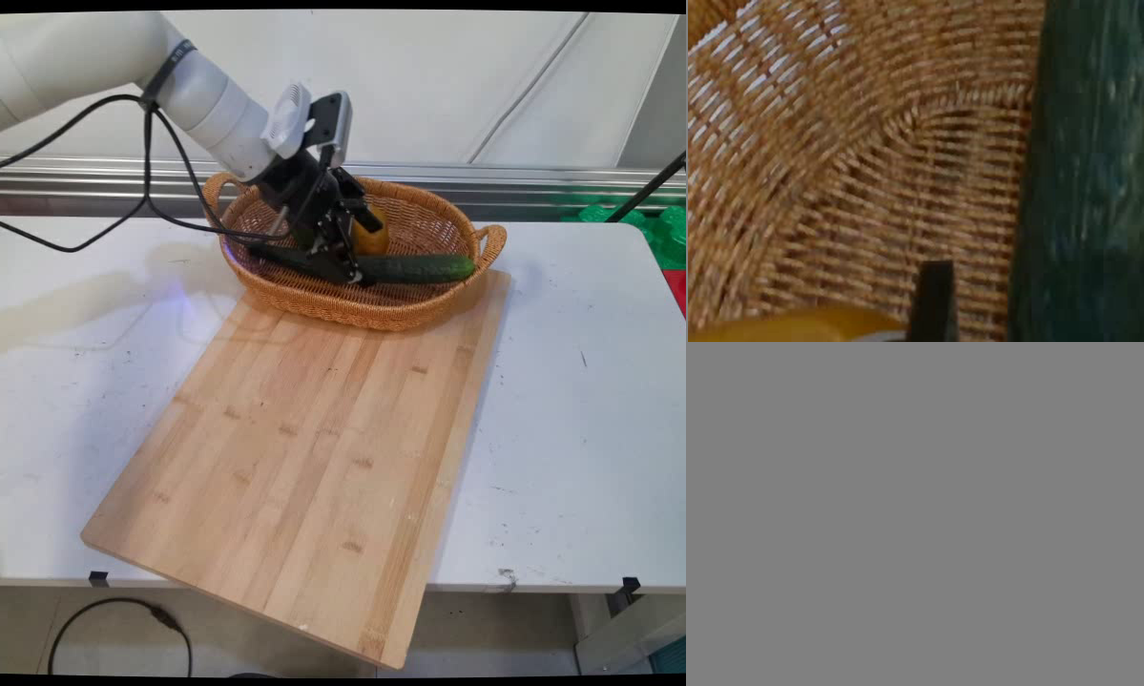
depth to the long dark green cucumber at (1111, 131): 215 millimetres
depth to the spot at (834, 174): 311 millimetres
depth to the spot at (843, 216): 306 millimetres
